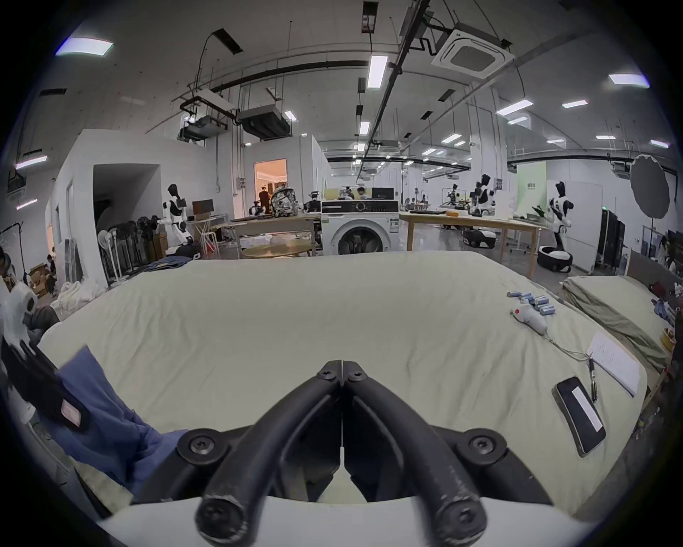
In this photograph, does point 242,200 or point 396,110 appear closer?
point 242,200

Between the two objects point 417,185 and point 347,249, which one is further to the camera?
point 417,185

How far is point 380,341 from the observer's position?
1.303 ft

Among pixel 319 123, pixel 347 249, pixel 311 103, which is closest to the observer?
pixel 347 249

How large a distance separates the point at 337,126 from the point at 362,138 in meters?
1.224

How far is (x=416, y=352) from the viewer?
1.169 ft

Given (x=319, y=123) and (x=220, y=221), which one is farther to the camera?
(x=319, y=123)

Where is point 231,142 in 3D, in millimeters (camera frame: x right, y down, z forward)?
(-3362, -4021, 4761)

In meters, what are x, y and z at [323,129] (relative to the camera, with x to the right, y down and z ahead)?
(-0.768, -6.175, 7.252)

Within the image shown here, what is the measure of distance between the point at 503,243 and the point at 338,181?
23.192 ft

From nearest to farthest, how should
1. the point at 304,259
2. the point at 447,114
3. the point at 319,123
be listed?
the point at 304,259 < the point at 447,114 < the point at 319,123

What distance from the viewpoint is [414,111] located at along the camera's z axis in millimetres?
6629

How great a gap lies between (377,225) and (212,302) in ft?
4.039

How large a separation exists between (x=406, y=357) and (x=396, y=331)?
83mm

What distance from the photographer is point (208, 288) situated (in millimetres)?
658

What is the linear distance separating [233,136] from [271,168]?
171.9cm

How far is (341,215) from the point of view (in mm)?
1449

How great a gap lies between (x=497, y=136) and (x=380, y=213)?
6736mm

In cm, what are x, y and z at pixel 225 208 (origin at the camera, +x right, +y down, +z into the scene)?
(-355.7, -201.0, 536.8)

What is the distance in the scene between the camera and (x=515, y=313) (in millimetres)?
402

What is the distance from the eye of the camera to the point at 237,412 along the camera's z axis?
0.777ft

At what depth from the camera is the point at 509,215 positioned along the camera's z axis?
1510mm

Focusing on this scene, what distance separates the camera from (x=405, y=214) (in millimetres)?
1507
